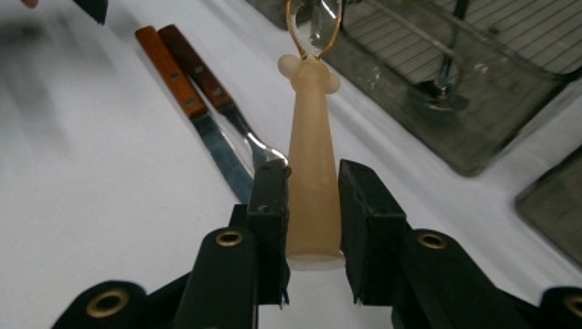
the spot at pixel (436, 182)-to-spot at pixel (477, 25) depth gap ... 8 centimeters
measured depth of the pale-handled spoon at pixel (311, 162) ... 9 centimeters
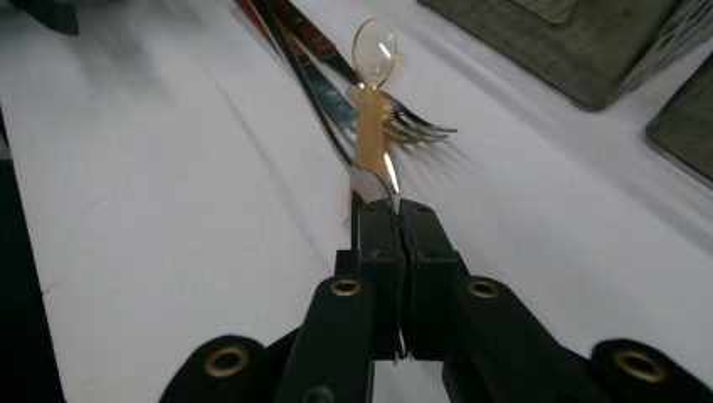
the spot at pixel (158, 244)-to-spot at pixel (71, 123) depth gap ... 5 centimeters
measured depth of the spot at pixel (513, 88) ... 20 centimeters
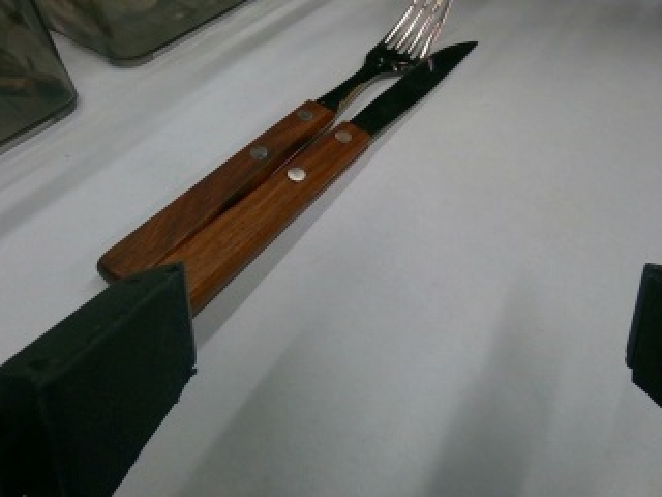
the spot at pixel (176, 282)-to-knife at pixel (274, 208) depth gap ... 6 centimeters
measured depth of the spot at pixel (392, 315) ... 13 centimeters
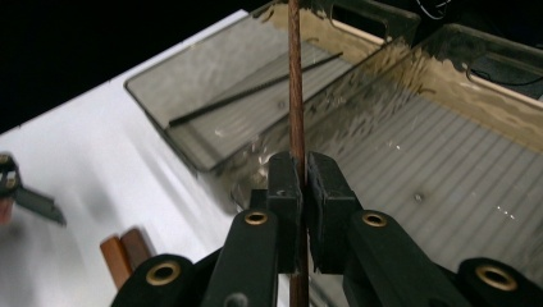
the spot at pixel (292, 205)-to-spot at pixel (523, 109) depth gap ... 18 centimeters
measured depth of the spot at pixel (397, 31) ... 29 centimeters
